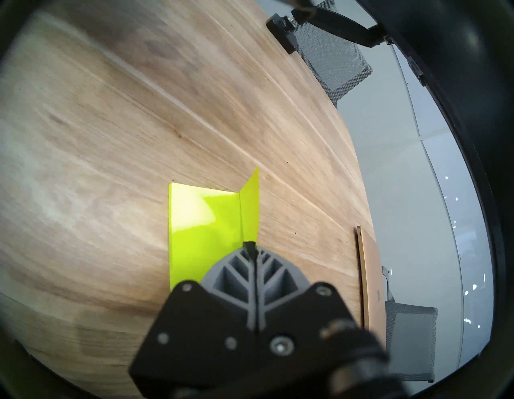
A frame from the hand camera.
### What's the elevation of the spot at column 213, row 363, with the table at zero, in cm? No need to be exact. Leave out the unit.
8

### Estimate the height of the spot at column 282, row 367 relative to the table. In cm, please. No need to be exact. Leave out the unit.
10

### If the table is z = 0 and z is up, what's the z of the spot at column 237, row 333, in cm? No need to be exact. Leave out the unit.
8

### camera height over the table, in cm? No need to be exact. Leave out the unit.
13

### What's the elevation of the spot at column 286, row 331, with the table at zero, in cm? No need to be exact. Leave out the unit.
9

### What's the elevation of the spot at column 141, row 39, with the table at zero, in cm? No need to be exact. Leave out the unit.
0

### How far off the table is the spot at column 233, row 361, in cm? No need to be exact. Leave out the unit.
8

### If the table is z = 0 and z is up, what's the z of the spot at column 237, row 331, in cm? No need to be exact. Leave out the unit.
8

